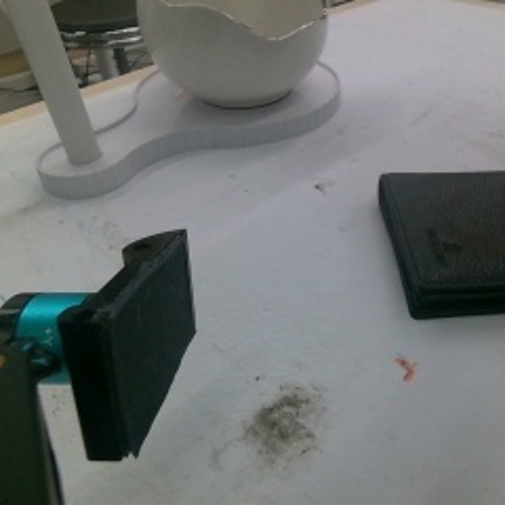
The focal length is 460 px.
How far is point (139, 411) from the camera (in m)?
0.08
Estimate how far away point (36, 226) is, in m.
0.26
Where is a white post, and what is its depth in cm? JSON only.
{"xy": [78, 131], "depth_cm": 27.7}
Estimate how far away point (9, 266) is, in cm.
23.5
